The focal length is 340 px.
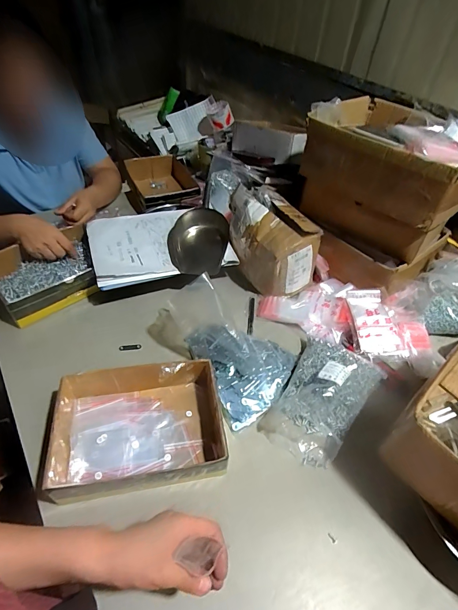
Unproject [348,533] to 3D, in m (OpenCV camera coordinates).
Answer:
(0.173, 0.332, 0.488)

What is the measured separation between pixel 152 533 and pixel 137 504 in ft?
0.518

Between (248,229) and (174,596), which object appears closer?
(174,596)

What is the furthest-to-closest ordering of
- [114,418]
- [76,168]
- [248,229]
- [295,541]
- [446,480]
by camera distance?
[76,168], [248,229], [114,418], [295,541], [446,480]

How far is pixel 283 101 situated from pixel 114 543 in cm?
113.4

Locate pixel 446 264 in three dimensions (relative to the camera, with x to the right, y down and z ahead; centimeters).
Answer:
(48.5, -9.1, 75.1)

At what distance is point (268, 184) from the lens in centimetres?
87.7

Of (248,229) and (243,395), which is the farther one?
(248,229)

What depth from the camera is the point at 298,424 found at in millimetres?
594

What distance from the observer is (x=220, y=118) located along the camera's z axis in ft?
3.899

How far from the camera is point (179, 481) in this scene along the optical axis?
509 mm

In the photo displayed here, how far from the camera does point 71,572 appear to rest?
13.10 inches

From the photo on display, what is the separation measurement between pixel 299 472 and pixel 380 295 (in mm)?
411

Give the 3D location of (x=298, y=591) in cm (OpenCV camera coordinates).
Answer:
(9.1, 37.7, 44.2)

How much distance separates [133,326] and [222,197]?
43.1cm

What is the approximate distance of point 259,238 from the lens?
72.9 centimetres

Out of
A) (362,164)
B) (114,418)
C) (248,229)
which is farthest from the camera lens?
(248,229)

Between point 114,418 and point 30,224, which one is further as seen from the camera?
point 30,224

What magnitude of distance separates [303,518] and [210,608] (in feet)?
0.556

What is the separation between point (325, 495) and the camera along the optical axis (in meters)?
0.527

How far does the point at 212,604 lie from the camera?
430 mm

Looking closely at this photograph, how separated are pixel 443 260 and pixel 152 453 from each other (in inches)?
28.65

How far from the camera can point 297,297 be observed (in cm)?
78.9
